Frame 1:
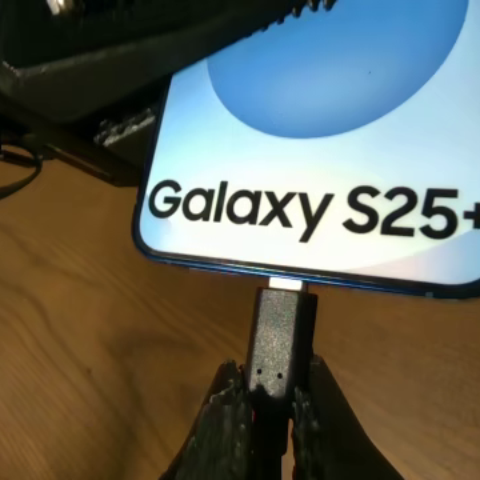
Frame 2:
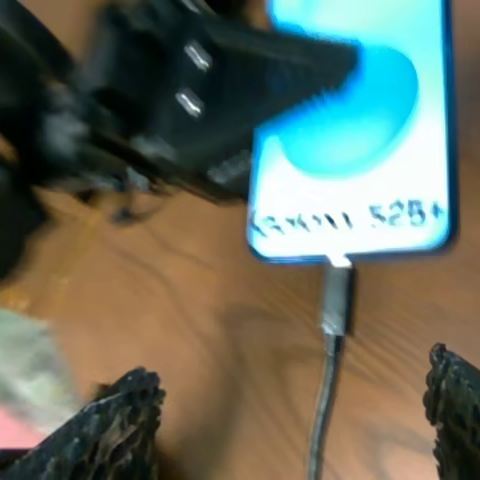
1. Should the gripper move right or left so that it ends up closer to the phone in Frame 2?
Right
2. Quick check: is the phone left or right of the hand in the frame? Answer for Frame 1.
Right
